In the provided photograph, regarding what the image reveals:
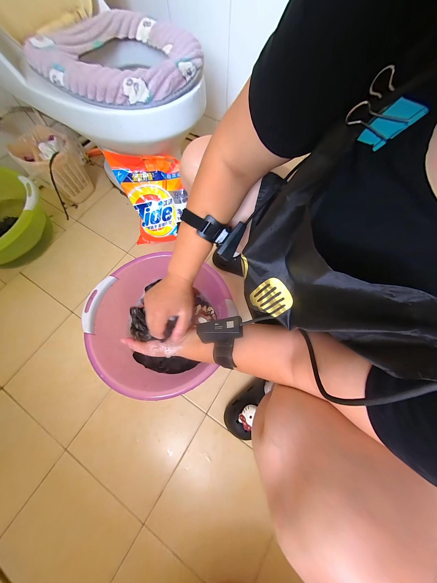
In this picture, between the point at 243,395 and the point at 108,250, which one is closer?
the point at 243,395

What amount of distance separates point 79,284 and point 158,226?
0.397 metres

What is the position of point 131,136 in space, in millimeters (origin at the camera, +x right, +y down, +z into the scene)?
(-230, -408, 483)

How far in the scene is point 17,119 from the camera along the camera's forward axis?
0.786 m

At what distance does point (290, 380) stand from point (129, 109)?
651 millimetres

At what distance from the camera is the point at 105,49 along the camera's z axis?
0.549 meters

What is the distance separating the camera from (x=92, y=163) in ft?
3.217

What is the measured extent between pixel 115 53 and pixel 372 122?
874 mm

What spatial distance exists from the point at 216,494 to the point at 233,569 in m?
0.145

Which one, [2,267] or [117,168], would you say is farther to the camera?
[2,267]

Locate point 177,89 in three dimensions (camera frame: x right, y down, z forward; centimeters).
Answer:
(-9.7, -47.5, 43.1)

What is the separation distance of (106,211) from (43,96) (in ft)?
1.295

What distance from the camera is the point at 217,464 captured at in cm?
52.2

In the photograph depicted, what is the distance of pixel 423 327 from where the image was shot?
0.109 meters

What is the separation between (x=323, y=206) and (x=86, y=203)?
3.439ft

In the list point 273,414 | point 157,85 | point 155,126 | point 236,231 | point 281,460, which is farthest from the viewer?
point 155,126

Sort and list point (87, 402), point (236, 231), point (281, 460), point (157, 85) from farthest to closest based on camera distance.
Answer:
point (87, 402)
point (157, 85)
point (236, 231)
point (281, 460)

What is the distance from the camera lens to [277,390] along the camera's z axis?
0.257 m

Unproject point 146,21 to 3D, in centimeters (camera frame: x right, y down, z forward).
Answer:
(-20.4, -76.7, 52.1)

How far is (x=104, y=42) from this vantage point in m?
0.533

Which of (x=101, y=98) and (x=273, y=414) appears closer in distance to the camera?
(x=273, y=414)

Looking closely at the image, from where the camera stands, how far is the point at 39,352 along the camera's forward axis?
25.55 inches

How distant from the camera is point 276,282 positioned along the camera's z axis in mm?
253
